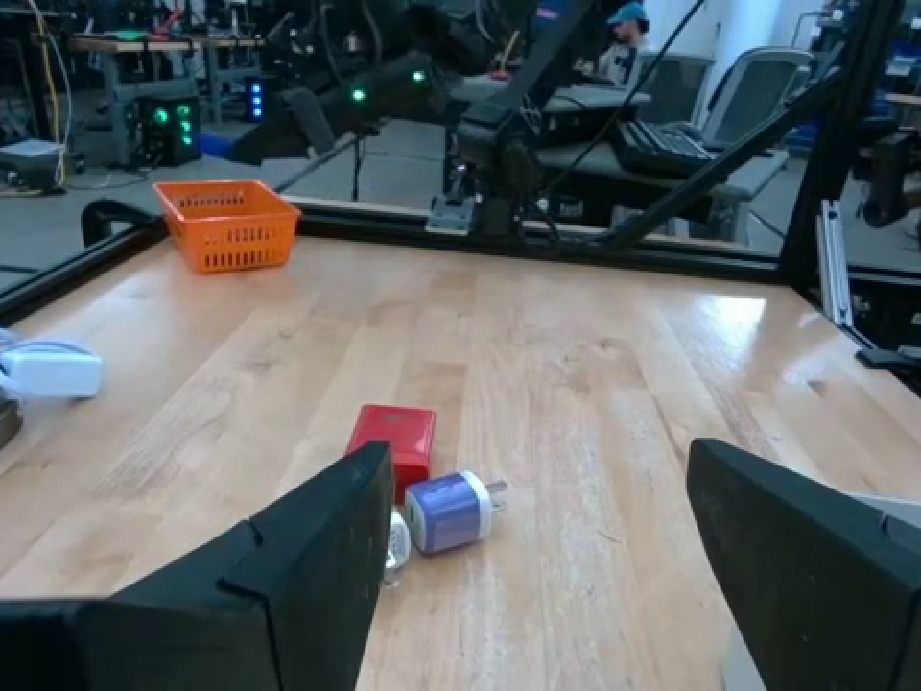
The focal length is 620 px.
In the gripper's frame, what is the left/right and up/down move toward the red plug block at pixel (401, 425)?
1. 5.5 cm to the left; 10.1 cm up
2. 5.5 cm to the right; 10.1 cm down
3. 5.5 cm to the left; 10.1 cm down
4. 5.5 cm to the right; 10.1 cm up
3
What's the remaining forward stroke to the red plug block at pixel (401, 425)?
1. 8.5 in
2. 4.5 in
1
